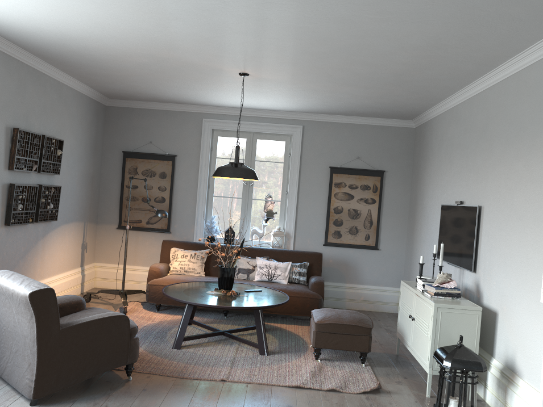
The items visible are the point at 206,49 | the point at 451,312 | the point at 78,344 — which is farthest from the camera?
the point at 206,49

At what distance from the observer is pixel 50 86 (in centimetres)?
559

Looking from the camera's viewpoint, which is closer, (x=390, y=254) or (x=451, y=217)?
(x=451, y=217)

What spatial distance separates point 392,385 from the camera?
13.9ft

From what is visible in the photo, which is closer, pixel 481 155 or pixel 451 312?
pixel 451 312

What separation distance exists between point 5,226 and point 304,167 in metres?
3.93

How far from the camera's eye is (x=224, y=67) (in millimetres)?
4948

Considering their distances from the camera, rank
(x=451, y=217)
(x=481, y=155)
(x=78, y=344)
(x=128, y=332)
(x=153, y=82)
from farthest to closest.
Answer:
(x=153, y=82)
(x=451, y=217)
(x=481, y=155)
(x=128, y=332)
(x=78, y=344)

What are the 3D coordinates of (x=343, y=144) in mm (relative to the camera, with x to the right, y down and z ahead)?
(1023, -845, 7219)

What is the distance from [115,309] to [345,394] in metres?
3.26

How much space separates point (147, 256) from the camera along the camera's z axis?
7.30 meters

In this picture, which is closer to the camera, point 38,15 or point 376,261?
point 38,15

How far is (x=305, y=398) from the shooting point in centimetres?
382

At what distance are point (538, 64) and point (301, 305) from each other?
351 cm

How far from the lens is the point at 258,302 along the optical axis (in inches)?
191

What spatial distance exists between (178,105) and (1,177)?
9.76 ft

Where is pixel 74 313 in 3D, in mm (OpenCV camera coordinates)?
(-1601, 897, 4084)

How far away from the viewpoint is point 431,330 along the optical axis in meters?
4.04

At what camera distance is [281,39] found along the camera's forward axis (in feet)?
12.9

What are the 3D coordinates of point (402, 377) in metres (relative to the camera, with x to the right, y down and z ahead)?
(1.16, 1.54, 4.47)

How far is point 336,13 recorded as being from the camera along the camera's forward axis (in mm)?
3320

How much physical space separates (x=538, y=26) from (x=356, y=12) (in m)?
1.19

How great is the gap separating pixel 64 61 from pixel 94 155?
203 cm
